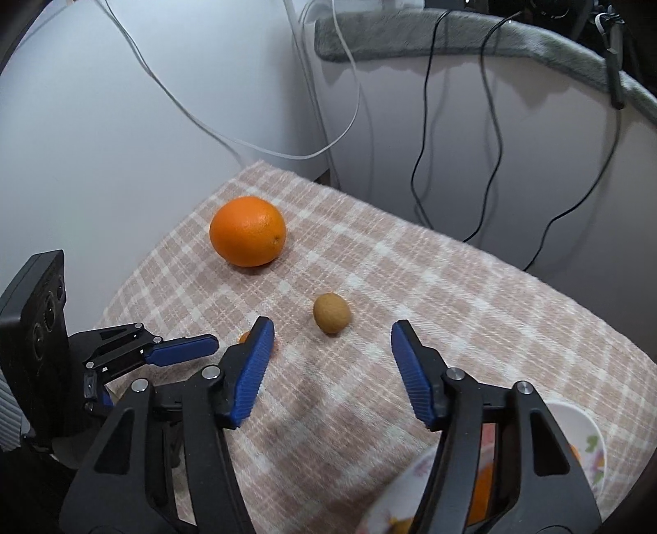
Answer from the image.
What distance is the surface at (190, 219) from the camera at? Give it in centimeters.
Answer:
I'd estimate 31.2 cm.
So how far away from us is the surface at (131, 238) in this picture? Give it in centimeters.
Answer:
26.7 cm.
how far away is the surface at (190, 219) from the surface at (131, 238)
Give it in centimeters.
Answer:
~9.3 cm
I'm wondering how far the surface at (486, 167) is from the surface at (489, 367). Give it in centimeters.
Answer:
They're about 28.1 cm apart.
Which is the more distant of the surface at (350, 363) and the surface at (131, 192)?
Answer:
The surface at (131, 192) is further.
